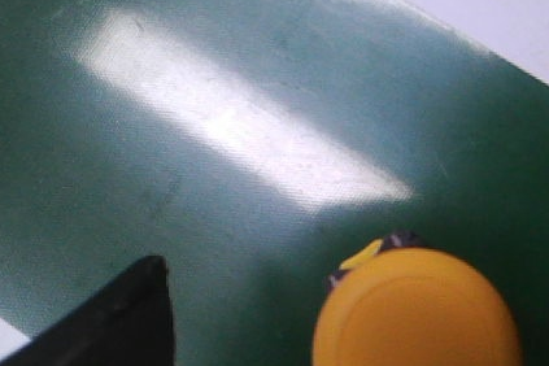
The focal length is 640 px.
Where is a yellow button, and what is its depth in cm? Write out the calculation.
Position in the image: (417, 352)
Edges: (313, 350), (519, 350)
Size in the image = 519 − 313 = 206 px
Physical size ≈ 3.8 cm
Depth = focal length × physical size ÷ size in the image = 640 × 3.8 ÷ 206 = 11.8 cm
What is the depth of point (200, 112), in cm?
20.1
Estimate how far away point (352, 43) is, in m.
0.203
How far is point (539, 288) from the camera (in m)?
0.190
